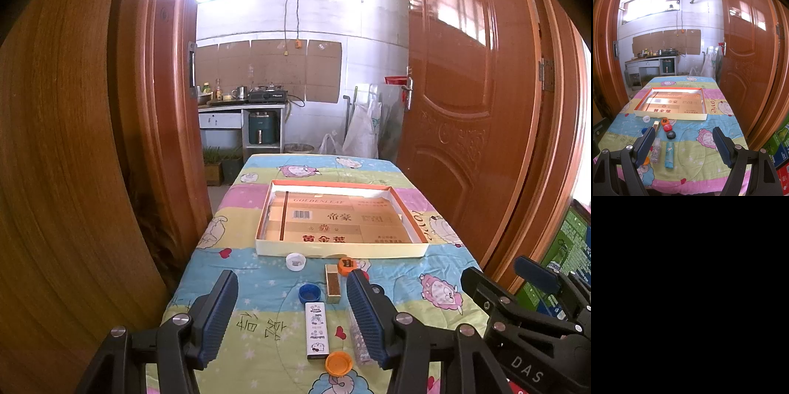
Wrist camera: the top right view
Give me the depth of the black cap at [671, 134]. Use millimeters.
The depth is 273 millimeters.
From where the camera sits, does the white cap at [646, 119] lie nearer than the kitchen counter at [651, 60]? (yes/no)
Yes
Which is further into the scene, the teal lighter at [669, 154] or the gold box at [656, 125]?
That's the gold box.
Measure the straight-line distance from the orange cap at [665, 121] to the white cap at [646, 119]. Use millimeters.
I get 81 millimeters.
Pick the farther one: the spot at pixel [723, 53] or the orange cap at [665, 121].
It's the spot at pixel [723, 53].
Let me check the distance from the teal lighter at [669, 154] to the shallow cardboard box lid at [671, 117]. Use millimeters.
154 millimeters
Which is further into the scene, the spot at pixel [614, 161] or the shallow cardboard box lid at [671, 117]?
The shallow cardboard box lid at [671, 117] lies farther out.
